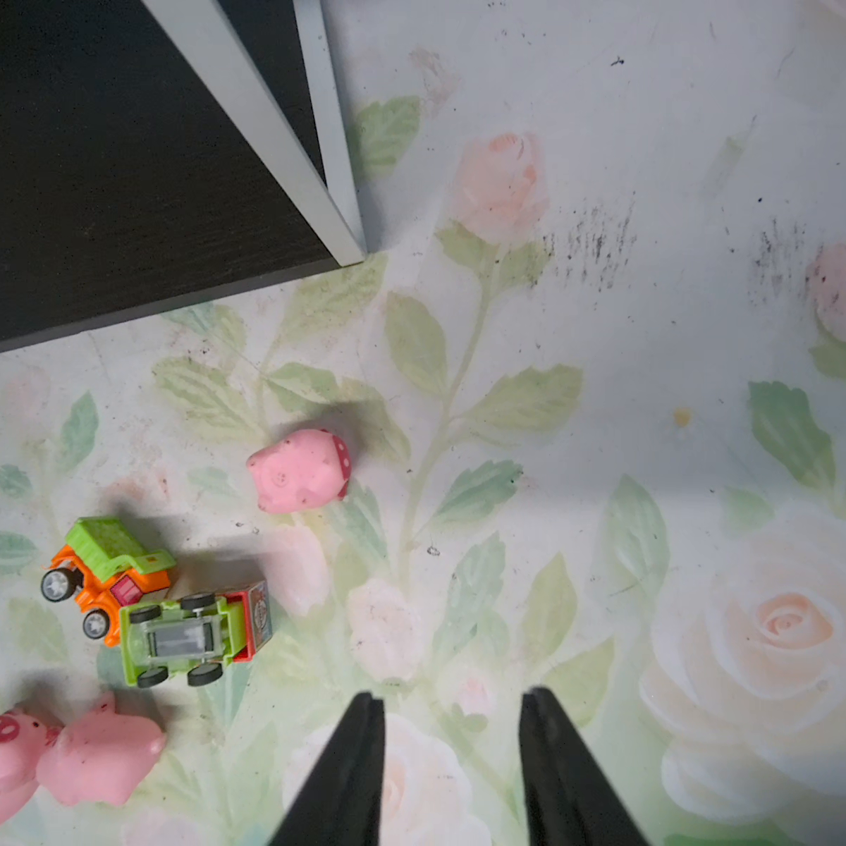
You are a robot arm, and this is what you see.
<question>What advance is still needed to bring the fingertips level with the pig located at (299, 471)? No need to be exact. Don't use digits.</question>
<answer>eleven centimetres</answer>
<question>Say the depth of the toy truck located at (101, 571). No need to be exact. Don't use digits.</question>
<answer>twenty centimetres</answer>
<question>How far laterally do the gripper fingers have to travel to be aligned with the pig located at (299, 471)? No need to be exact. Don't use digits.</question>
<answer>left by six centimetres</answer>
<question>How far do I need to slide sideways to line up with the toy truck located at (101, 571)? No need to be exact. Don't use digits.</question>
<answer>left by fourteen centimetres</answer>
